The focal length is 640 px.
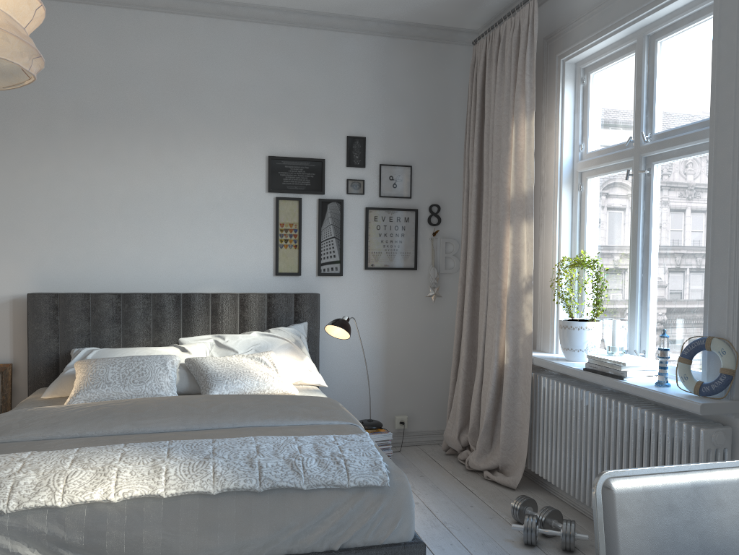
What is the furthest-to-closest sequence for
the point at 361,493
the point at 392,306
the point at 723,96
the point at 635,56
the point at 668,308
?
the point at 392,306, the point at 635,56, the point at 668,308, the point at 723,96, the point at 361,493

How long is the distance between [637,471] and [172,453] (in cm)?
141

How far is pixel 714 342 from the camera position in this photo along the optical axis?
94.4 inches

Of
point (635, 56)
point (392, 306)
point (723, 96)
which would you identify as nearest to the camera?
point (723, 96)

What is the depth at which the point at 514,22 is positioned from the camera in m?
3.59

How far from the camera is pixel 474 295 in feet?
13.0

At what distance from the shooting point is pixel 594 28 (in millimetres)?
3184

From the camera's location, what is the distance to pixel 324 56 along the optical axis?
4.16 m

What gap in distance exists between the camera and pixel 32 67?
1.23m

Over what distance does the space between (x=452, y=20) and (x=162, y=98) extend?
75.3 inches

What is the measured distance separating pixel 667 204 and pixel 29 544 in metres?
2.77

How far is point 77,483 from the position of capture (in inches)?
74.4

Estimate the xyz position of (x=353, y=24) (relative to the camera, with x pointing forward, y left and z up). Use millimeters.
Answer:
(4130, 100, 1704)

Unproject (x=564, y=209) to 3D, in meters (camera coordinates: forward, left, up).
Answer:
(3.51, -1.07, 0.44)

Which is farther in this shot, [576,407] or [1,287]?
[1,287]

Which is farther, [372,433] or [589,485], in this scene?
[372,433]

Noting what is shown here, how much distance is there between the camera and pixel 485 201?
3879mm

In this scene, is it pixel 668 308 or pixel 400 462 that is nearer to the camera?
pixel 668 308

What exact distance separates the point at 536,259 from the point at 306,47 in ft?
6.55

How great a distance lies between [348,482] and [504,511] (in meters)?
1.49

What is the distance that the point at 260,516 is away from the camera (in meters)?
1.95

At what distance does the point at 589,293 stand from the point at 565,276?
6.3 inches

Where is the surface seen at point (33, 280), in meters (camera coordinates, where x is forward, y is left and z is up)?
(3.77, 1.98, 0.05)
